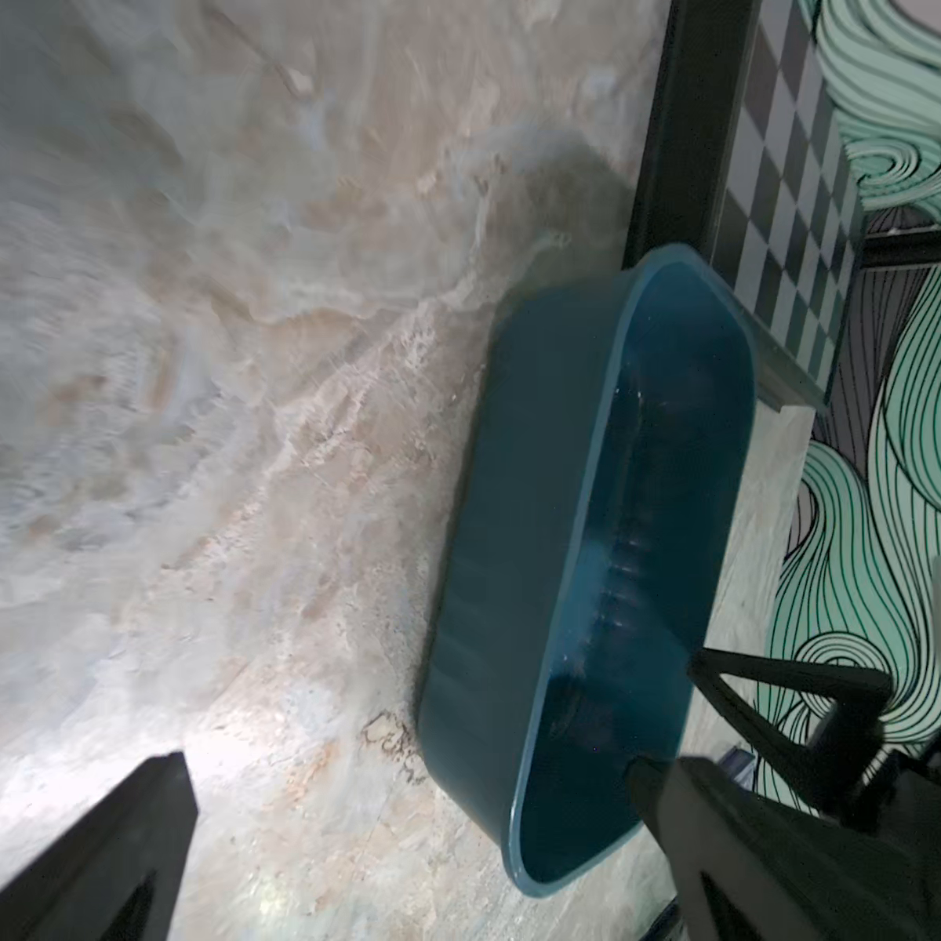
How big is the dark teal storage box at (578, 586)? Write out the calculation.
True size ≈ 22.4 cm
Opposite edges: (516, 883), (650, 253)
Size in the image = √((650 − 516)² + (883 − 253)²) = 644 px
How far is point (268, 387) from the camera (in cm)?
16.8
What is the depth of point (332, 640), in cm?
20.0
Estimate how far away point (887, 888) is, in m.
0.146
